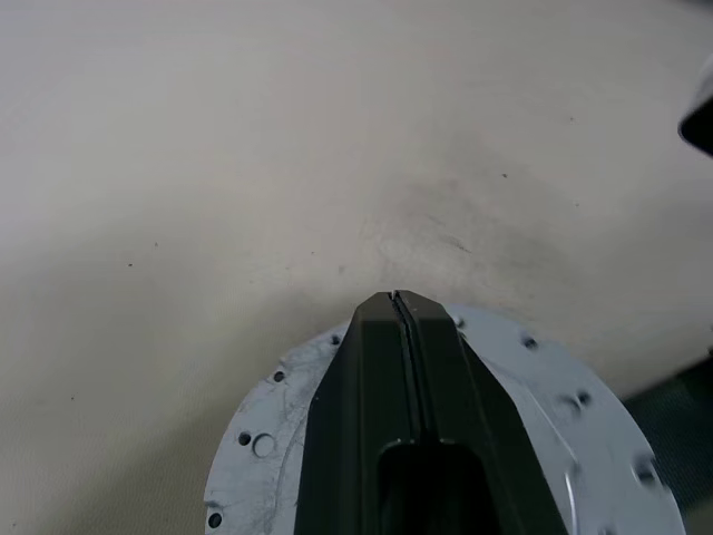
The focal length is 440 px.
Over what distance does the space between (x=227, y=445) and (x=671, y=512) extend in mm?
90

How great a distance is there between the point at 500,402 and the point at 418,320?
1.8 centimetres

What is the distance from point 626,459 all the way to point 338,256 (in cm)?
10.5

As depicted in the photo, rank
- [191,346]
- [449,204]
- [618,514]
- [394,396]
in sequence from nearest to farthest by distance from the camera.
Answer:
[394,396] → [618,514] → [191,346] → [449,204]

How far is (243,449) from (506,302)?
108 mm

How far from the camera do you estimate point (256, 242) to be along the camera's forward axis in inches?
6.34

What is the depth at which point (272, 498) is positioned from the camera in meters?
0.086

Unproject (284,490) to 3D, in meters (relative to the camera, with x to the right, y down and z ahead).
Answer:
(-0.014, 0.044, 0.087)

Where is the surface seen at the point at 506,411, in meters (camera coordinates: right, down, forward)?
(0.021, 0.020, 0.062)

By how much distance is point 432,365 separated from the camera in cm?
6.4

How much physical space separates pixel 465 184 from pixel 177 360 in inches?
5.33

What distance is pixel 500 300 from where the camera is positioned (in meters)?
0.161

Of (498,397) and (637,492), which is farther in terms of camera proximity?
(637,492)

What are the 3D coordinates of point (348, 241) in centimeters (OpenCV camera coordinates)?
(-0.3, -1.1, 16.7)

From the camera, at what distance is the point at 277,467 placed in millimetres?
89

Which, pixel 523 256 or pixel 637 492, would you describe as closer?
pixel 637 492

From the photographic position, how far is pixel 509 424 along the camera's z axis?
2.40 inches

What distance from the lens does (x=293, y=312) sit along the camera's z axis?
14.5 cm

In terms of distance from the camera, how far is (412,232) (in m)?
0.173

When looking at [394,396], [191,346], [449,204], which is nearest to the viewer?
[394,396]

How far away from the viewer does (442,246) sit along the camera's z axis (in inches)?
6.73

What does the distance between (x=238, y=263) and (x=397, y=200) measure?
7.1 centimetres

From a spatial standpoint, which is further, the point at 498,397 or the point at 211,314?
the point at 211,314
